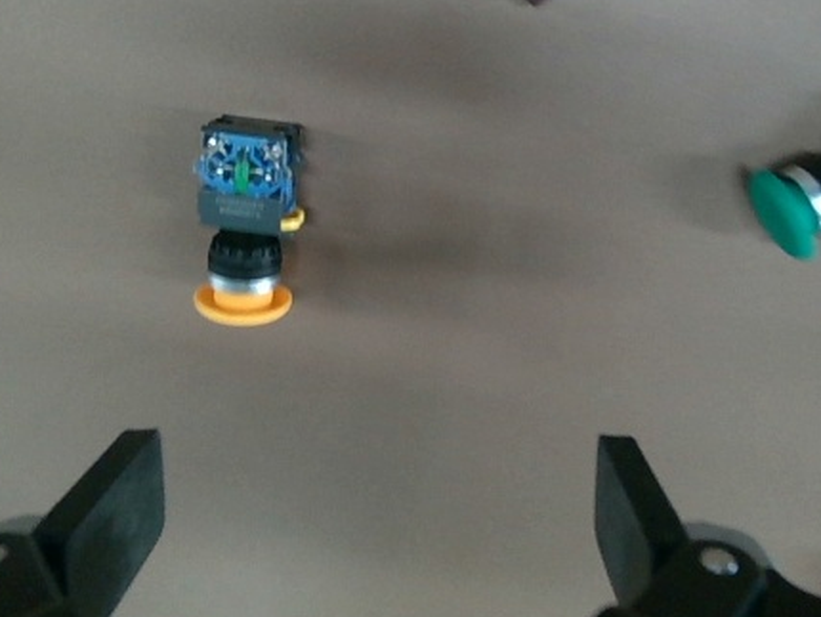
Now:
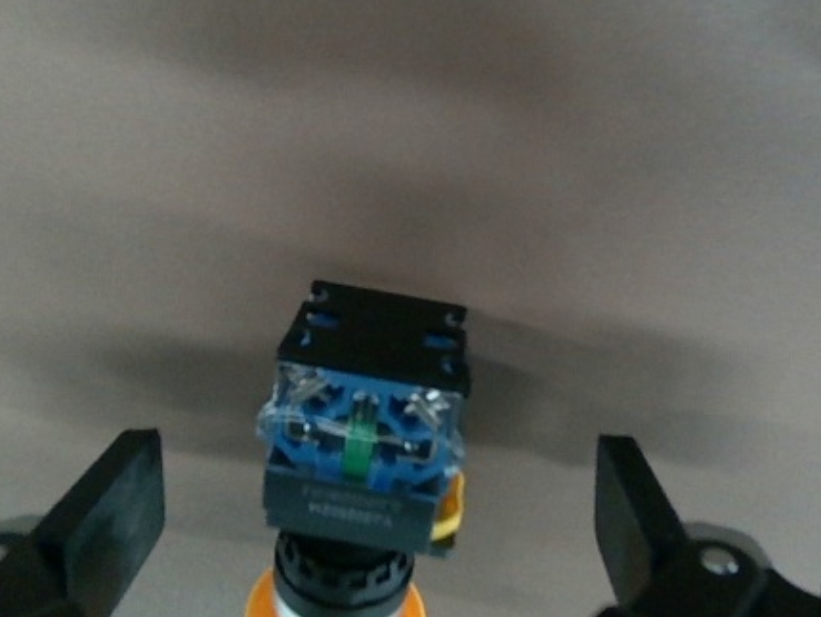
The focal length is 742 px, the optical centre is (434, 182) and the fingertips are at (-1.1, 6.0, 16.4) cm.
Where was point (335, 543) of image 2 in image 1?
[234, 233]
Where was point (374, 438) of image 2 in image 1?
[249, 171]
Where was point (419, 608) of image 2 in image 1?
[288, 292]
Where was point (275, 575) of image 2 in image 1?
[209, 264]
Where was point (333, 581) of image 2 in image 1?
[234, 254]
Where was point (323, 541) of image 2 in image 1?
[229, 232]
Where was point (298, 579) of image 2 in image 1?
[218, 257]
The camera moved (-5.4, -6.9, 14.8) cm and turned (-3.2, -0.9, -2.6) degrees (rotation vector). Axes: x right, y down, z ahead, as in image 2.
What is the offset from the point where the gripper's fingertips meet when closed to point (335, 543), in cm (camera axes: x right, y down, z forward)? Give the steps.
Same point in image 1: (234, 233)
Lens distortion: small
Without the rotation = (234, 233) rotated by (3.2, 0.9, 2.6) degrees = (246, 183)
Shift in y = 183 - 543 = -360 px
Pixels from centre = 183 - 182 = 1 px
Depth = (focal length · move down - pixels from centre · move ahead) / shift = (742 · (-6.9) - 1 · 14.8) / (-360) = (-5119.8 - 14.8) / (-360) = -5134.6 / (-360) = 14.3 cm
Right of the camera = (x - centre x) · depth / focal length = (335 - 434) · 14.3 / 742 = -1.9 cm
Down from the camera = (y - centre y) · depth / focal length = (543 - 182) · 14.3 / 742 = 7.0 cm
From the fingertips = (right, down, depth) - fingertips = (-1.9, 7.0, 14.3) - (-1.1, 6.0, 16.4) = (-0.8, 1.0, -2.1) cm
Is that point where the fingertips would close? yes
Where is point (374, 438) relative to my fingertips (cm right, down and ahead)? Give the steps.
Same point in image 1: (249, 171)
Lens distortion: small
Without the rotation = (249, 171) rotated by (3.2, 0.9, 2.6) degrees = (262, 121)
Shift in y = 121 - 438 = -317 px
Pixels from centre = 121 - 182 = -61 px
Depth = (focal length · move down - pixels from centre · move ahead) / shift = (742 · (-6.9) - (-61) · 14.8) / (-317) = (-5119.8 - (-902.8)) / (-317) = -4217 / (-317) = 13.3 cm
Right of the camera = (x - centre x) · depth / focal length = (374 - 434) · 13.3 / 742 = -1.1 cm
Down from the camera = (y - centre y) · depth / focal length = (438 - 182) · 13.3 / 742 = 4.6 cm
From the fingertips = (right, down, depth) - fingertips = (-1.1, 4.6, 13.3) - (-1.1, 6.0, 16.4) = (0.0, -1.4, -3.1) cm
Is that point where the fingertips would close? maybe
